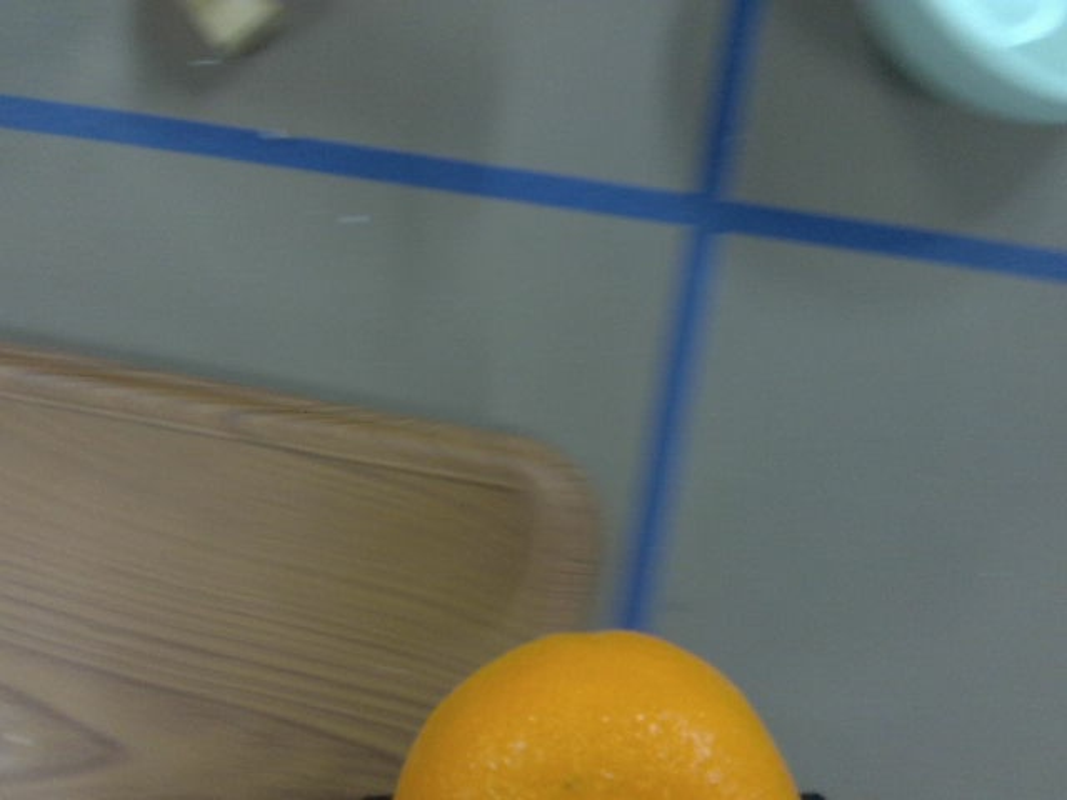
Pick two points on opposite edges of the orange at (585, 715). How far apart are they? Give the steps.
True size: about 5.6 cm
Opposite edges: (430, 715), (756, 715)
Size in the image = 756 - 430 = 326 px
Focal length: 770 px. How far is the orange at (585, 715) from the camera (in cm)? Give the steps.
Depth = focal length * true size / size in the image = 770 * 5.6 / 326 = 13.2 cm
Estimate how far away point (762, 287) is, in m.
0.26
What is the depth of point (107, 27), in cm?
24.7
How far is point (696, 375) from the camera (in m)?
0.26
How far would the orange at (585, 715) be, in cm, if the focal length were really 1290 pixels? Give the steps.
Depth = focal length * true size / size in the image = 1290 * 5.6 / 326 = 22.2 cm
